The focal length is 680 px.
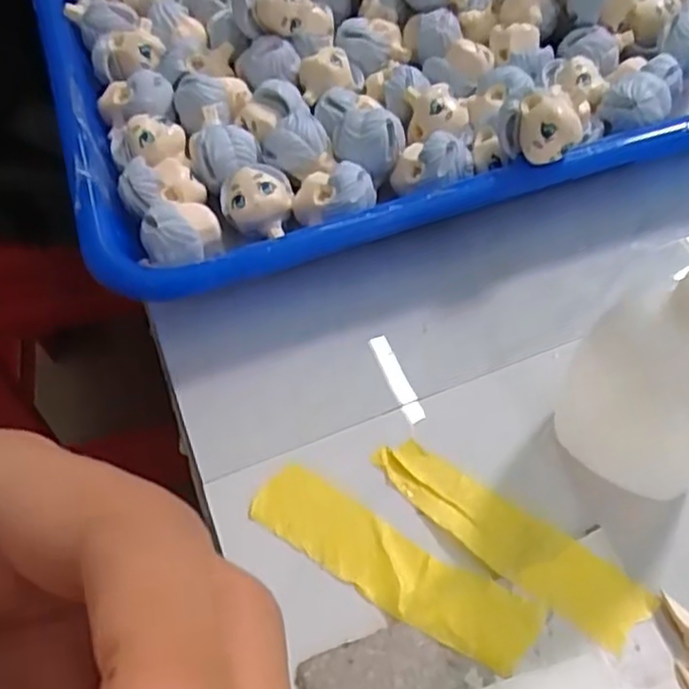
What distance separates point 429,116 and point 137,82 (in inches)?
4.22

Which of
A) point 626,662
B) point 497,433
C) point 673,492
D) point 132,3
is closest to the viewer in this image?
point 626,662

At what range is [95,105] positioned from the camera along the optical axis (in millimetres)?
265

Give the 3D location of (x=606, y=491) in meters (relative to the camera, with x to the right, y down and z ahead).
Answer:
(0.075, 0.043, 0.187)

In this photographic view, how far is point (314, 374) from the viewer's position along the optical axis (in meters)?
0.222

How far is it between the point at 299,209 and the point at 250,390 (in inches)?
2.47

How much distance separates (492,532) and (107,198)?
0.165 meters

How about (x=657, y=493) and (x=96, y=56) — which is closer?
(x=657, y=493)

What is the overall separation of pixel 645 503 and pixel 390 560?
7.4 centimetres

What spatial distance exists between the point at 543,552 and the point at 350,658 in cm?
5.8

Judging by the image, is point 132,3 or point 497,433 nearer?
point 497,433

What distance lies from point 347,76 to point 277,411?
0.132m

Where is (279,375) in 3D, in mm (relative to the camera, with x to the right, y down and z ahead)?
(-21, 11, 222)

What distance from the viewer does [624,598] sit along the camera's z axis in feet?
0.565

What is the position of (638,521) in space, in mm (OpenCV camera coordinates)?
(83, 50, 183)

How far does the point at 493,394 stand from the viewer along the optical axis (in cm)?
21.4

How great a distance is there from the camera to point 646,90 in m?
0.235

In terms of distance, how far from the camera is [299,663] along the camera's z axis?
0.172 m

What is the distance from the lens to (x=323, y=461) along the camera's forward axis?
0.673 feet

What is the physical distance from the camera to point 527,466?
0.198m

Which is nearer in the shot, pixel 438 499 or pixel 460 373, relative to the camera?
pixel 438 499

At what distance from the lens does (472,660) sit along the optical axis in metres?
0.166

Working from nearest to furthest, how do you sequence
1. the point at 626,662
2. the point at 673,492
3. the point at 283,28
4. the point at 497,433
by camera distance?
the point at 626,662
the point at 673,492
the point at 497,433
the point at 283,28
